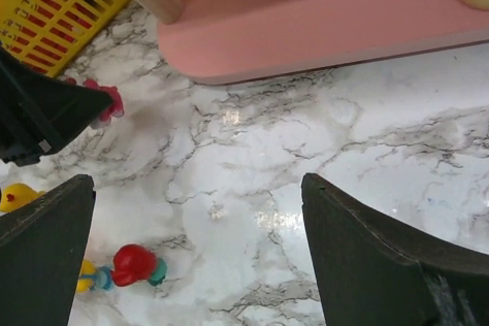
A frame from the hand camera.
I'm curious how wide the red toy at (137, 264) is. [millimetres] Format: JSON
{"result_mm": 28}

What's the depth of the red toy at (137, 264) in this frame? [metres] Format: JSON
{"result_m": 0.333}

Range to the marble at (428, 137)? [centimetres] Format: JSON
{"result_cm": 28.4}

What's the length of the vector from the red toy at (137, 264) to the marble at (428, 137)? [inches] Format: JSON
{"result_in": 9.6}

